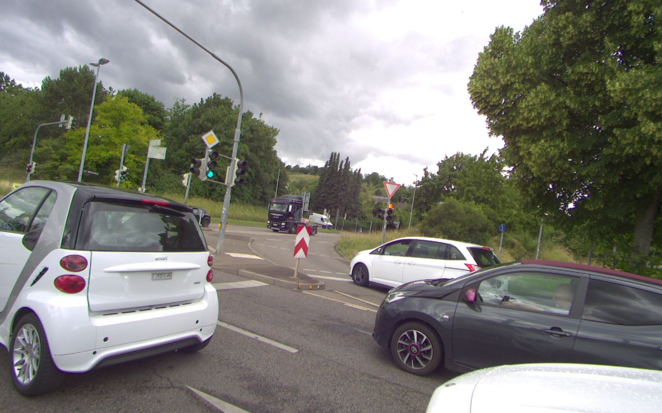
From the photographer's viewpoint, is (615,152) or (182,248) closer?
(182,248)

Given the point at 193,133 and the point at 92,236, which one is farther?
the point at 193,133

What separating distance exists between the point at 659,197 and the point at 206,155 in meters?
53.0

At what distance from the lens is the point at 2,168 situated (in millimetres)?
51485

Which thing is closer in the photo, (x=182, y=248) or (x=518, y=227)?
(x=182, y=248)

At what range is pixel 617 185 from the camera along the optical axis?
11113 mm

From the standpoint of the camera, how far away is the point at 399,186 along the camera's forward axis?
18.0 m

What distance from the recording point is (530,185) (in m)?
12.3

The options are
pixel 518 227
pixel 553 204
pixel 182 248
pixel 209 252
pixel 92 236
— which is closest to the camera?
pixel 92 236

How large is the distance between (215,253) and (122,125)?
170ft

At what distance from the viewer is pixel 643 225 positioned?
10386 millimetres

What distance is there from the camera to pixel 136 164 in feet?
154

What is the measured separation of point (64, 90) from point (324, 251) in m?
44.5

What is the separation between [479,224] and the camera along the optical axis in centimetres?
2617

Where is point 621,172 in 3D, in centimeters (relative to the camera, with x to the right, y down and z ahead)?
(727, -80, 964)

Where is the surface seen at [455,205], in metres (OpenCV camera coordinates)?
(8.91, -0.02, 27.32)

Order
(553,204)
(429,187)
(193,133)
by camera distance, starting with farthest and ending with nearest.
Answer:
(193,133)
(429,187)
(553,204)

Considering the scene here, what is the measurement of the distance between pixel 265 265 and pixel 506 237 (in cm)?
2334

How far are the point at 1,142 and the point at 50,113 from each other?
45.5 ft

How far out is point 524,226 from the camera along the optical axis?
3503 cm

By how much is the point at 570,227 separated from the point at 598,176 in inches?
109

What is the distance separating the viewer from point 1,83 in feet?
183

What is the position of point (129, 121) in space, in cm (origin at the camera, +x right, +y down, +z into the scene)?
(-2586, -1043, 4860)
